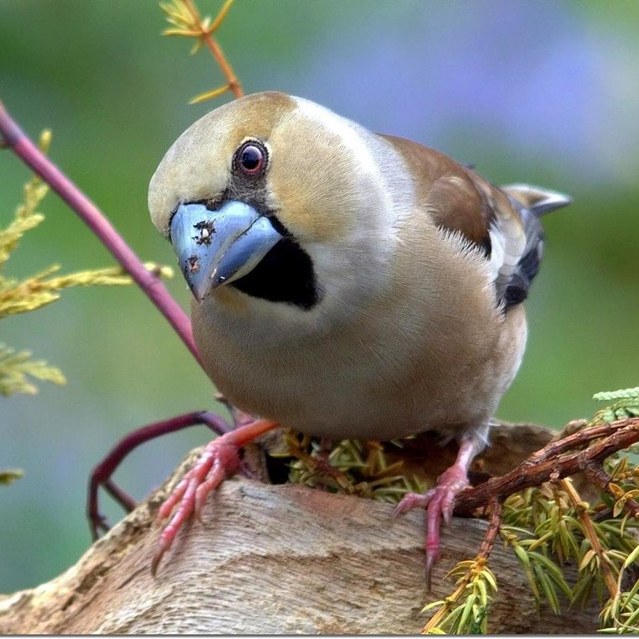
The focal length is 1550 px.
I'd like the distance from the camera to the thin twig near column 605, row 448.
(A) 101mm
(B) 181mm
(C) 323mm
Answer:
(C)
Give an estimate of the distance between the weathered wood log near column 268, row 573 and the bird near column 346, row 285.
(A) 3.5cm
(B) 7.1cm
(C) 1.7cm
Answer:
(B)
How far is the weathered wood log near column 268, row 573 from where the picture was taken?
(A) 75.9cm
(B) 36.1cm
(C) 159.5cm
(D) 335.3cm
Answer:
(B)
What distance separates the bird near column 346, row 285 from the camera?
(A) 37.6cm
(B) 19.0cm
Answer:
(A)
